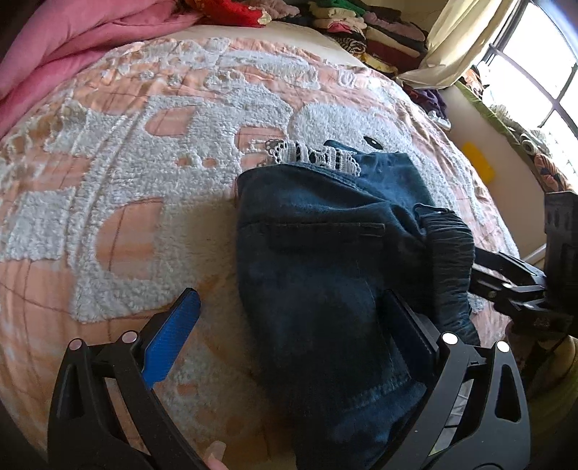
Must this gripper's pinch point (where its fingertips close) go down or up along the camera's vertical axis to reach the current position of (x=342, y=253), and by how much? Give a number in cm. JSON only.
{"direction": "up", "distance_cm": 2.4}

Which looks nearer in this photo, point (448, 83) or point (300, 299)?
point (300, 299)

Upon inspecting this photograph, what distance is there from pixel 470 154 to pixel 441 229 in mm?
1666

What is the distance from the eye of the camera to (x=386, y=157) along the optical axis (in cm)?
18.6

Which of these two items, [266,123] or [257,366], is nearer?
[257,366]

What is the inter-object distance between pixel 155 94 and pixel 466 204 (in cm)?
45.6

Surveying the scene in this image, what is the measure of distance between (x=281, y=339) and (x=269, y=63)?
1.429ft

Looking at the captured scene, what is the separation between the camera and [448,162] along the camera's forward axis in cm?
31.5

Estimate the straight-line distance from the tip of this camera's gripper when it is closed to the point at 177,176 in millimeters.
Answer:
110

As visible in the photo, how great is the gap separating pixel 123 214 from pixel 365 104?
0.394 meters

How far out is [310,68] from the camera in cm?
34.4

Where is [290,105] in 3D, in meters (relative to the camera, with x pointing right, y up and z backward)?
(0.002, 0.155, -0.244)

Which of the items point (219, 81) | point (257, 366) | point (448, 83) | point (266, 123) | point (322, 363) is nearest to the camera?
point (322, 363)

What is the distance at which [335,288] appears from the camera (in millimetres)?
97

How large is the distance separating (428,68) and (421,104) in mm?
398

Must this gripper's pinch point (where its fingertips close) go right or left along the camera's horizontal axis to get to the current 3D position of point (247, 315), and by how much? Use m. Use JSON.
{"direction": "left", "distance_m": 0.020}

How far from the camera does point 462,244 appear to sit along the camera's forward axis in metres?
0.098

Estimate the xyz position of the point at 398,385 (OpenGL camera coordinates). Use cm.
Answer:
(5.2, -7.3, -7.7)

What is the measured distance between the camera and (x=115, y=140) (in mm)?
143

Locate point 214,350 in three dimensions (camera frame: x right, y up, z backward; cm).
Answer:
(-3.8, -6.2, -9.9)

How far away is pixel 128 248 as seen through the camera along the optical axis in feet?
0.354

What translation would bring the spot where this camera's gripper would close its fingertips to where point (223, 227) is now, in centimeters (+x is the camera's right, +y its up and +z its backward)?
(-4.0, 3.7, -0.4)

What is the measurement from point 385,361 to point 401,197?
0.135m

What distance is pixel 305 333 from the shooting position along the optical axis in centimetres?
8.8

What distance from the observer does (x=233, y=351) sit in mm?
102

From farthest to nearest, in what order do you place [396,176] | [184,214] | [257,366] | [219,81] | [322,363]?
[219,81] → [396,176] → [184,214] → [257,366] → [322,363]

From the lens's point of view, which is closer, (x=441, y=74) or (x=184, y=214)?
(x=184, y=214)
